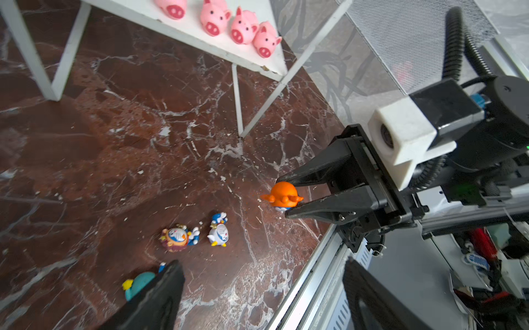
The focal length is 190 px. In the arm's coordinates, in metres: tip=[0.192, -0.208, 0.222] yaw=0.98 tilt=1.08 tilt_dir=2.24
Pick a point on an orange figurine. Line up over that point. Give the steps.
Orange figurine: at (283, 198)
Where the gripper would land: (182, 277)
Gap right in the picture ~ 0.046 m
Gap up in the picture ~ 0.057 m
Picture right, in the arm's axes = (cos(yaw), sin(yaw)) = (cos(0.98), sin(0.98)) = (0.557, 0.830)
Picture up, in the arm's axes = (-sin(yaw), cos(yaw)) = (-0.830, 0.557)
Move = gap right * picture right + gap up * picture up = 0.046 * (0.557, 0.830) + 0.057 * (-0.830, 0.557) = (-0.022, 0.070) m
New position = tip + move = (0.192, -0.208) + (-0.022, 0.070) = (0.170, -0.138) m
Distance to move = sqrt((-0.022)**2 + 0.070**2) = 0.073 m
Lined up already (within 0.02 m)? 0.073 >= 0.02, so no
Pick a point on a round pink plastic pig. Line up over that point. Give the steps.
Round pink plastic pig: at (215, 15)
Where the gripper would land: (182, 277)
Gap right in the picture ~ -0.049 m, after correcting for the viewing angle (in raw pixels, the point is right of the landing spot)
Gap up in the picture ~ 0.239 m
Picture right, in the arm's axes = (cos(yaw), sin(yaw)) = (cos(0.98), sin(0.98)) = (0.557, 0.830)
Picture up, in the arm's axes = (-sin(yaw), cos(yaw)) = (-0.830, 0.557)
Move = gap right * picture right + gap up * picture up = -0.049 * (0.557, 0.830) + 0.239 * (-0.830, 0.557) = (-0.226, 0.092) m
New position = tip + move = (0.192, -0.208) + (-0.226, 0.092) = (-0.034, -0.116) m
Distance to move = sqrt((-0.226)**2 + 0.092**2) = 0.244 m
Lined up already (within 0.02 m)? 0.244 >= 0.02, so no
